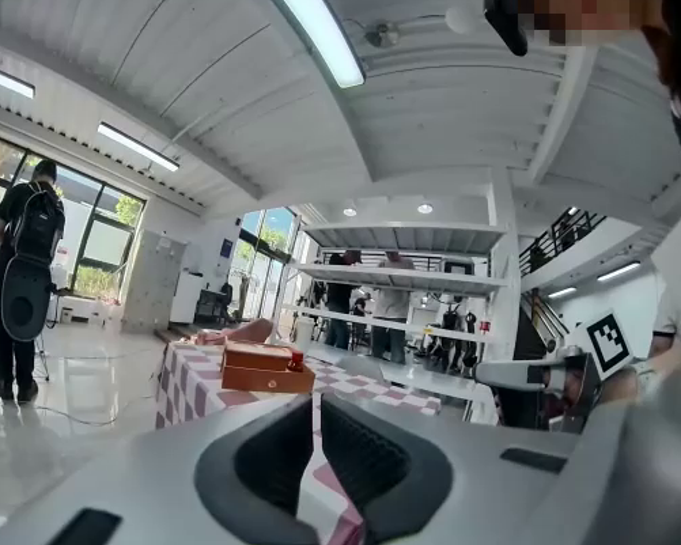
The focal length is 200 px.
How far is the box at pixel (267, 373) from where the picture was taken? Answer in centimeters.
around 43.4 cm
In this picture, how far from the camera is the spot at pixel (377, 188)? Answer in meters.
around 2.560 m
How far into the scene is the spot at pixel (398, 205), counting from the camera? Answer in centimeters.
around 760.0 cm
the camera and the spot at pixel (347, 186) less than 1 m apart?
no
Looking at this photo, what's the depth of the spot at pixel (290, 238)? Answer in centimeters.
around 754.9 cm
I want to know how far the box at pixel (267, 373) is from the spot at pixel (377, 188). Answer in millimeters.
around 2581 mm
